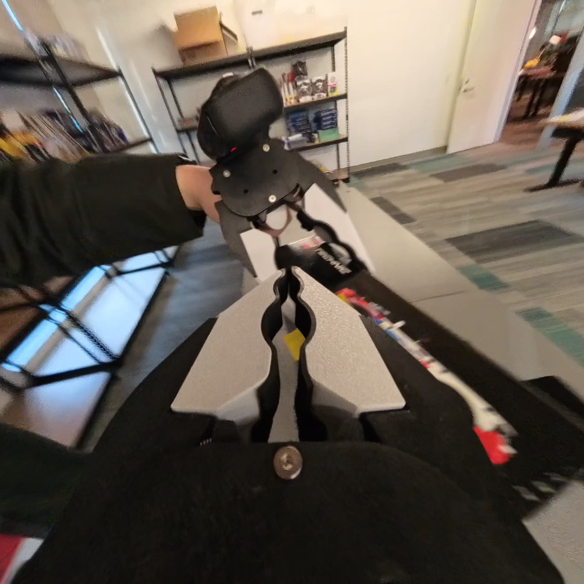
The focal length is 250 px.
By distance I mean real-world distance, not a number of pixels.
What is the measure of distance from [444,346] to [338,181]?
6.526 feet

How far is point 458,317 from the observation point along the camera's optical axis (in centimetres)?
63.3

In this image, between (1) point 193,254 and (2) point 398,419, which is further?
(1) point 193,254

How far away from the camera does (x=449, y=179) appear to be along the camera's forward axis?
343.8 centimetres

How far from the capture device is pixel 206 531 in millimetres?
41

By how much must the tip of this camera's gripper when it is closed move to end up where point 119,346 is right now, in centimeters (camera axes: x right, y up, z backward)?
(-125.3, -41.0, -162.8)

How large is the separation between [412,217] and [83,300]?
3.465 m

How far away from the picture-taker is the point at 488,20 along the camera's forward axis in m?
3.404

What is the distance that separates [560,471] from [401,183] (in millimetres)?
4196

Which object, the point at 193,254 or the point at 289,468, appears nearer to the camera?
the point at 289,468

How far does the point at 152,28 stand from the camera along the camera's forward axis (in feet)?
10.414

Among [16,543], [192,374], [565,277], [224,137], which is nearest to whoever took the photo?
[192,374]

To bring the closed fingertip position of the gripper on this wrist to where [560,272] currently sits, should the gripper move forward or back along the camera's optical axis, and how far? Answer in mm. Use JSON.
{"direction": "forward", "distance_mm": 1558}

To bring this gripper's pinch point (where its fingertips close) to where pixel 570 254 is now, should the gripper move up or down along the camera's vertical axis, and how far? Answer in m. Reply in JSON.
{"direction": "up", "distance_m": 0.266}

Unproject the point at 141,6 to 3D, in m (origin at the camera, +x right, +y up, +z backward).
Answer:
(-1.872, 3.556, -3.056)

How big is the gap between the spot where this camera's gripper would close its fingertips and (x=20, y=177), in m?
0.324

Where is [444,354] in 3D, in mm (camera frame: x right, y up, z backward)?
(91, -37, -146)

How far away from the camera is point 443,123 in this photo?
423.9cm

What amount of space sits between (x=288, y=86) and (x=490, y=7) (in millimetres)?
2916

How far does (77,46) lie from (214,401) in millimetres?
3562

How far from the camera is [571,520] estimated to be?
335 mm

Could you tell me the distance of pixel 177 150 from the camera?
3895 millimetres

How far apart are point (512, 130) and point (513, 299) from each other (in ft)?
17.965

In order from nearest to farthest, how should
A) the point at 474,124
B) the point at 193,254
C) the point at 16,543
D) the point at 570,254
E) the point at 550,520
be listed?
the point at 550,520
the point at 16,543
the point at 570,254
the point at 193,254
the point at 474,124

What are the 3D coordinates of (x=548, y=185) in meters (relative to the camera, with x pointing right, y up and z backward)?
(2.868, 1.187, -2.736)

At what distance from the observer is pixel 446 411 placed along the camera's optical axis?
0.063 meters

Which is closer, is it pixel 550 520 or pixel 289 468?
pixel 289 468
